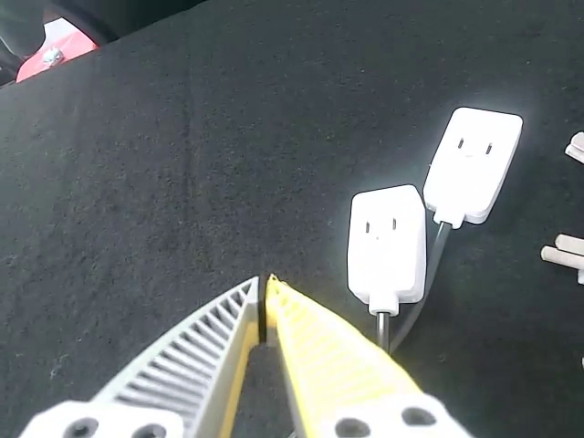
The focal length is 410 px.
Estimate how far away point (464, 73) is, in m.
0.24
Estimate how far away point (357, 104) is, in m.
0.25
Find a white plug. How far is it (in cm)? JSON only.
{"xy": [386, 255], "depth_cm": 17.4}
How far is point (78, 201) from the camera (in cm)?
28.3
